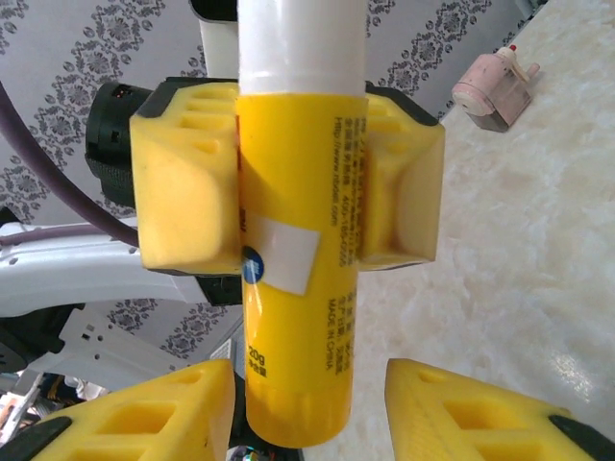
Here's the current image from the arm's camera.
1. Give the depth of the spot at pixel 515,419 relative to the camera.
0.064 m
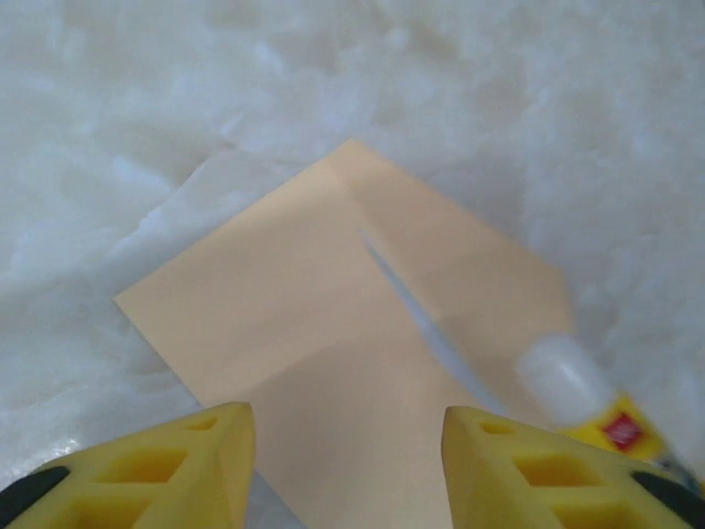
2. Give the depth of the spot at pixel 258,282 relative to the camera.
0.184 m
